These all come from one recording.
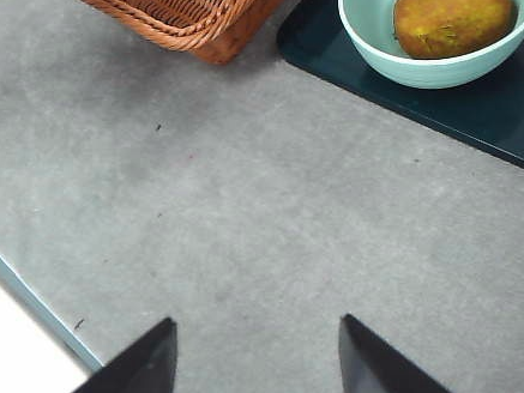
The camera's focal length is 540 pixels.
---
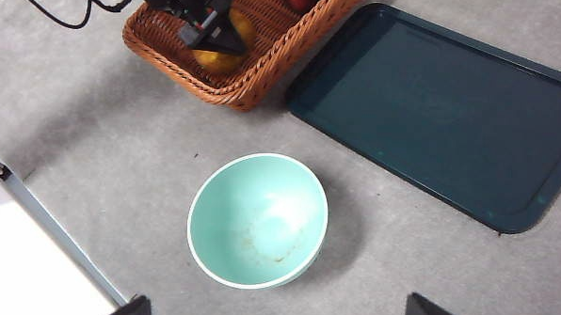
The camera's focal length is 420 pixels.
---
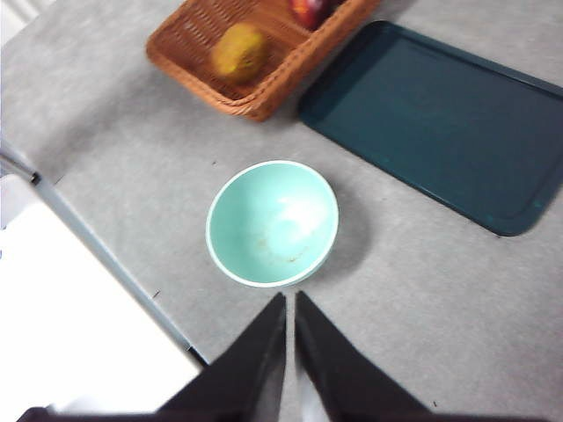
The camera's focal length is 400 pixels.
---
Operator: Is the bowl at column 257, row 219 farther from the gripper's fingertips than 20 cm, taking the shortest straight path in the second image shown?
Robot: Yes
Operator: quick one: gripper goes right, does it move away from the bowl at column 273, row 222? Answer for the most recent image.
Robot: Yes
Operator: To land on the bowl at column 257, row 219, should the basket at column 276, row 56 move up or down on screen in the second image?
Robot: Down
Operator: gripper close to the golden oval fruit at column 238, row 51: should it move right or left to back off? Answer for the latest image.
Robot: Right
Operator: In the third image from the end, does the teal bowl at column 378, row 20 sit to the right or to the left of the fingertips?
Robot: Right
